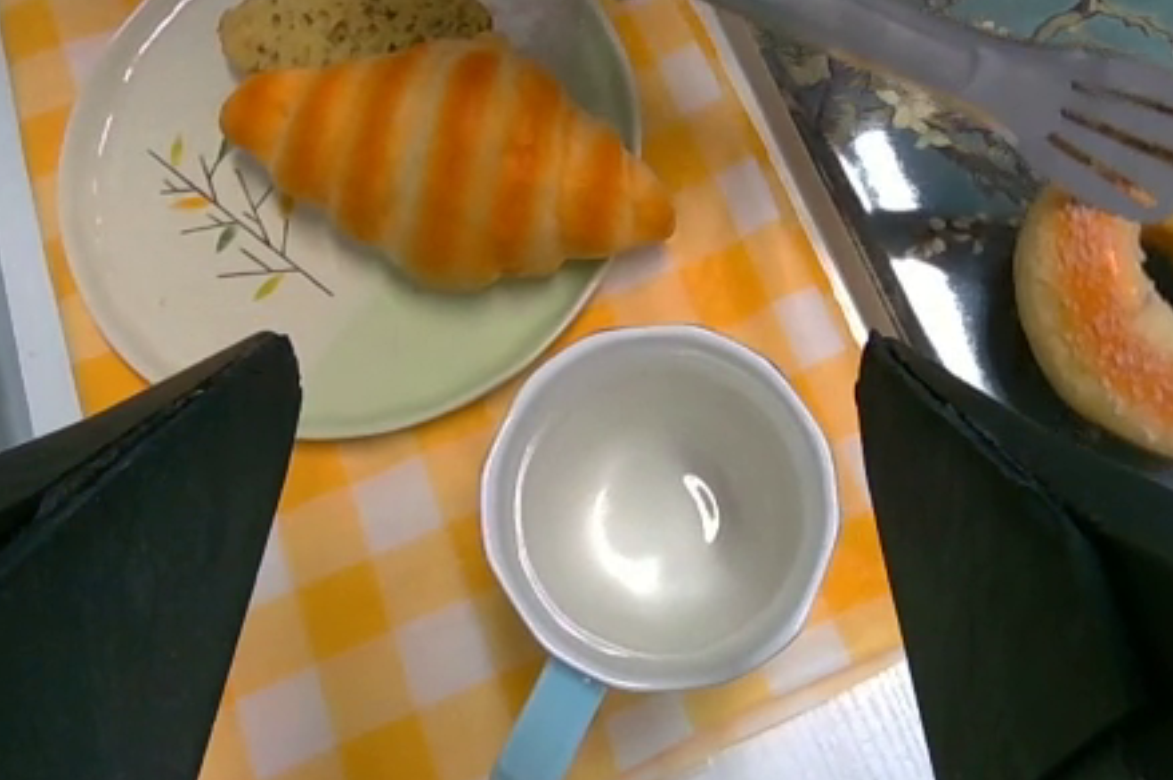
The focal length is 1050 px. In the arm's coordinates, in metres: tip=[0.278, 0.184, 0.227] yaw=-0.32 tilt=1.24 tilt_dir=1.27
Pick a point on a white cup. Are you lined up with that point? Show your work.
White cup: at (658, 498)
Going straight down, the gripper lands at: (613, 481)
Offset right in the image ~ 0.012 m
Offset up in the image ~ -0.003 m
Image right, in the arm's axes = (cos(yaw), sin(yaw)) = (cos(-0.32), sin(-0.32)) = (0.949, -0.315)
Image up, in the arm's axes = (-sin(yaw), cos(yaw)) = (0.315, 0.949)
Move = offset right * image right + offset up * image up = 0.012 * (0.949, -0.315) + (-0.003) * (0.315, 0.949) = (0.010, -0.007) m
Target = tip + move = (0.278, 0.184) + (0.010, -0.007) = (0.288, 0.177) m
Length of the move = sqrt(0.010**2 + (-0.007)**2) = 0.012 m
Lined up (within 0.02 m)? 0.012 < 0.02, so yes
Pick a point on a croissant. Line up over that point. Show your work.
Croissant: at (444, 156)
Going straight down, the gripper lands at: (613, 481)
Offset right in the image ~ -0.053 m
Offset up in the image ~ 0.098 m
Image right, in the arm's axes = (cos(yaw), sin(yaw)) = (cos(-0.32), sin(-0.32)) = (0.949, -0.315)
Image up, in the arm's axes = (-sin(yaw), cos(yaw)) = (0.315, 0.949)
Move = offset right * image right + offset up * image up = -0.053 * (0.949, -0.315) + 0.098 * (0.315, 0.949) = (-0.019, 0.110) m
Target = tip + move = (0.278, 0.184) + (-0.019, 0.110) = (0.259, 0.294) m
Length of the move = sqrt((-0.019)**2 + 0.110**2) = 0.112 m
Lined up to begin with (within 0.02 m)? 0.112 >= 0.02, so no
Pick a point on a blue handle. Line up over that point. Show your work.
Blue handle: at (551, 725)
Going straight down, the gripper lands at: (613, 481)
Offset right in the image ~ -0.013 m
Offset up in the image ~ -0.057 m
Image right, in the arm's axes = (cos(yaw), sin(yaw)) = (cos(-0.32), sin(-0.32)) = (0.949, -0.315)
Image up, in the arm's axes = (-sin(yaw), cos(yaw)) = (0.315, 0.949)
Move = offset right * image right + offset up * image up = -0.013 * (0.949, -0.315) + (-0.057) * (0.315, 0.949) = (-0.030, -0.050) m
Target = tip + move = (0.278, 0.184) + (-0.030, -0.050) = (0.248, 0.134) m
Length of the move = sqrt((-0.030)**2 + (-0.050)**2) = 0.058 m
Lined up to begin with (within 0.02 m)? 0.058 >= 0.02, so no
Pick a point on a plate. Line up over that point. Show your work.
Plate: at (188, 257)
Going straight down, the gripper lands at: (613, 481)
Offset right in the image ~ -0.156 m
Offset up in the image ~ 0.087 m
Image right, in the arm's axes = (cos(yaw), sin(yaw)) = (cos(-0.32), sin(-0.32)) = (0.949, -0.315)
Image up, in the arm's axes = (-sin(yaw), cos(yaw)) = (0.315, 0.949)
Move = offset right * image right + offset up * image up = -0.156 * (0.949, -0.315) + 0.087 * (0.315, 0.949) = (-0.121, 0.132) m
Target = tip + move = (0.278, 0.184) + (-0.121, 0.132) = (0.157, 0.316) m
Length of the move = sqrt((-0.121)**2 + 0.132**2) = 0.179 m
Lined up to begin with (within 0.02 m)? 0.179 >= 0.02, so no
